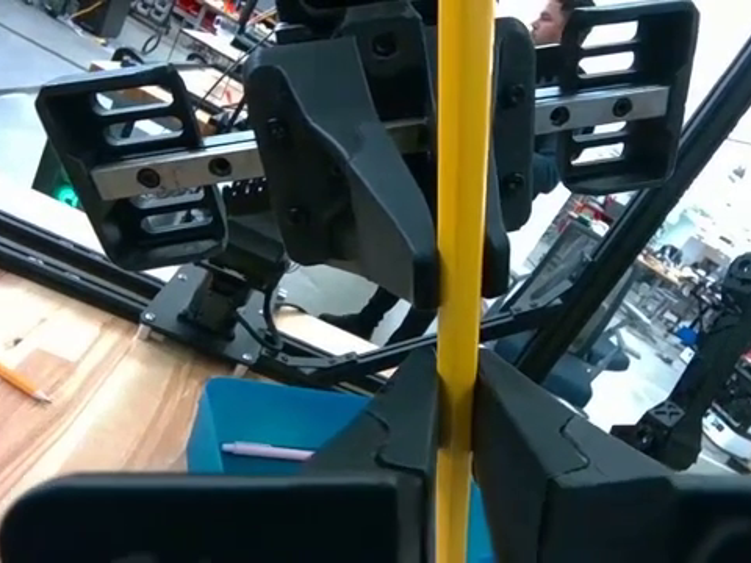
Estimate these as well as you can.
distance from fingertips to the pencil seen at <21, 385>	44.2 cm
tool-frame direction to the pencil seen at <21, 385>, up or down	down
